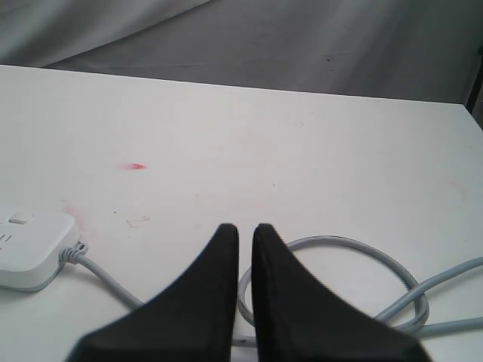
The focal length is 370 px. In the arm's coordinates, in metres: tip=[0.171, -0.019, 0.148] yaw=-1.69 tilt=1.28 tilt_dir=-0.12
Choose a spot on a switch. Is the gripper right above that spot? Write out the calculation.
Switch: at (19, 218)
Going straight down, the gripper lands: below the picture
Error right in the picture ≈ -0.197 m
Error up in the picture ≈ 0.168 m
Picture right, in the arm's axes = (cos(yaw), sin(yaw)) = (cos(-1.69), sin(-1.69)) = (-0.119, -0.993)
Picture up, in the arm's axes = (-sin(yaw), cos(yaw)) = (0.993, -0.119)
Move = error right · picture right + error up · picture up = -0.197 · (-0.119, -0.993) + 0.168 · (0.993, -0.119) = (0.190, 0.176) m
Goal = tip + move = (0.171, -0.019) + (0.190, 0.176) = (0.361, 0.157) m
Length of the move = √(0.190² + 0.176²) = 0.259 m
Lined up (within 0.02 m)? 0.259 ≥ 0.02, so no
